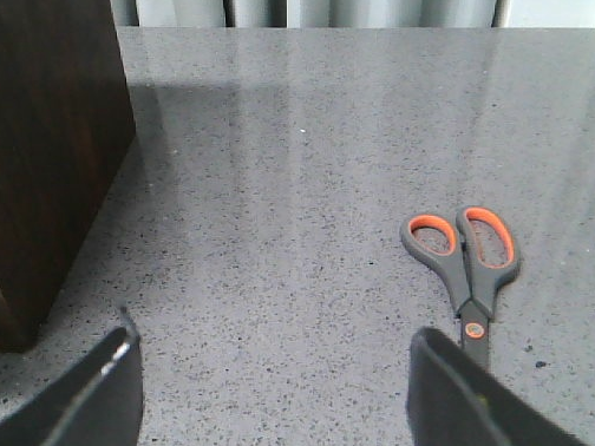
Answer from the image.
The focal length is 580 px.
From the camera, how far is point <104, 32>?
435 mm
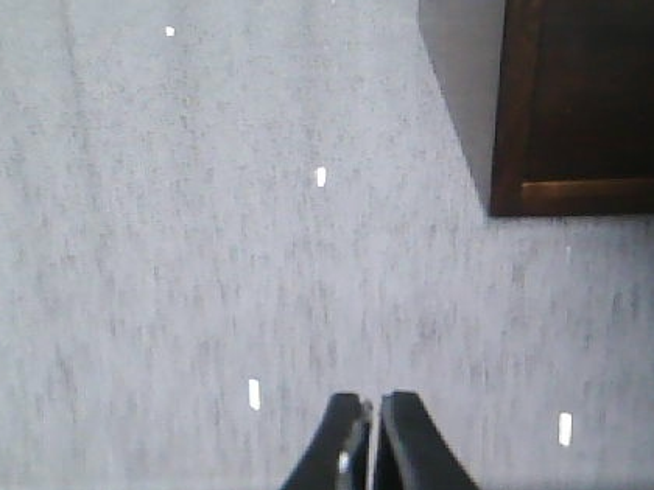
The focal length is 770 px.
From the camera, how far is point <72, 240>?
283 mm
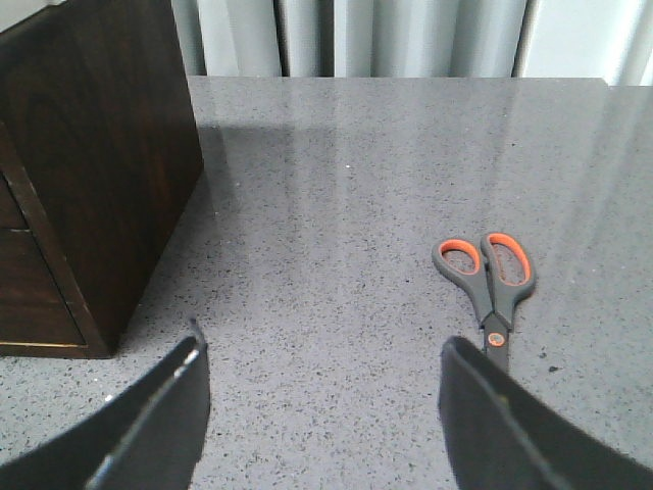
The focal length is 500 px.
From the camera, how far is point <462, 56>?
720 mm
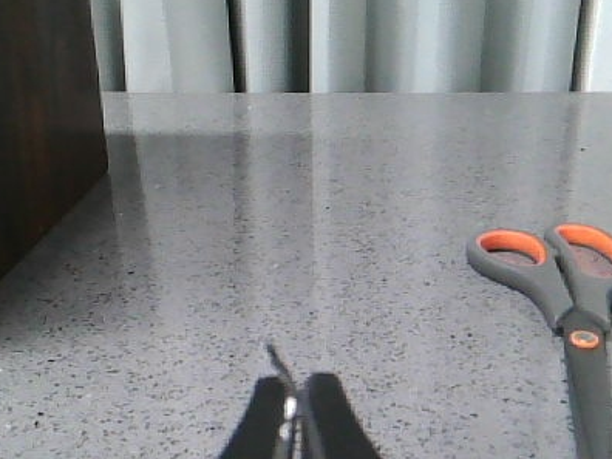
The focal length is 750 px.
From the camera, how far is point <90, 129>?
484 mm
